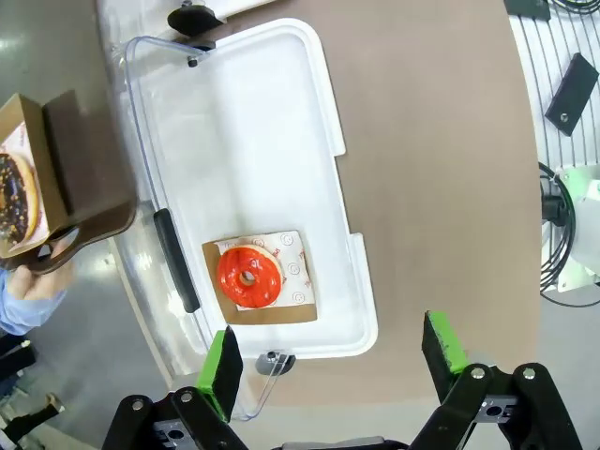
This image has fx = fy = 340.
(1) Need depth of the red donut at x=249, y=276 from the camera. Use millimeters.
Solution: Depth: 428 mm.
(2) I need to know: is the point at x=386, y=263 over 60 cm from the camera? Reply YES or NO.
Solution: NO
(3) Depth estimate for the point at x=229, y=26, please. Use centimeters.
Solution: Maybe 36 cm.
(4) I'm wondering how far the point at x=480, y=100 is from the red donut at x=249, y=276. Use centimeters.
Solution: The distance is about 36 cm.
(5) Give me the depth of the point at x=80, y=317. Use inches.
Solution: 61 in, roughly.
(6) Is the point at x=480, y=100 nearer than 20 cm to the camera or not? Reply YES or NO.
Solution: NO
